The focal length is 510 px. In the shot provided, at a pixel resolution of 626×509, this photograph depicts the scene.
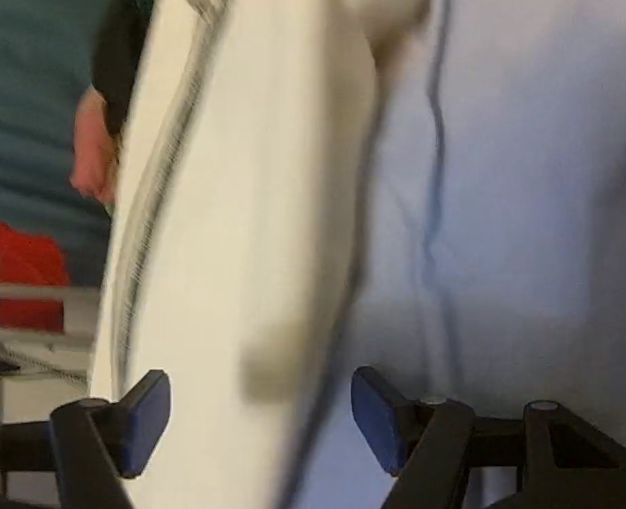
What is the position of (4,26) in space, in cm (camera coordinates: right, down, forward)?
(-88.6, -68.4, 118.4)

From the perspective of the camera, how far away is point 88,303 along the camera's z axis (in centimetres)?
119.1

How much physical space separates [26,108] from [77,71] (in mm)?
193

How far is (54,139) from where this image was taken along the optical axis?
1369mm

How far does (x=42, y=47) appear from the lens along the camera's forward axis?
1.265m

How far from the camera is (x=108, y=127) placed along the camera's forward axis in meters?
1.170

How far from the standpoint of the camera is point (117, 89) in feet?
3.510

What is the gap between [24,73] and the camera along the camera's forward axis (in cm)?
126.7

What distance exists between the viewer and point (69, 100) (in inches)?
53.44

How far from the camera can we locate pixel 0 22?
1174 mm

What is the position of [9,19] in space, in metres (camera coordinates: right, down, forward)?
(-0.872, -0.707, 1.184)

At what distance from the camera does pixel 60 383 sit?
1666mm

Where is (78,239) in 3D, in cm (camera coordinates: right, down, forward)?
(-71.1, -4.9, 143.3)
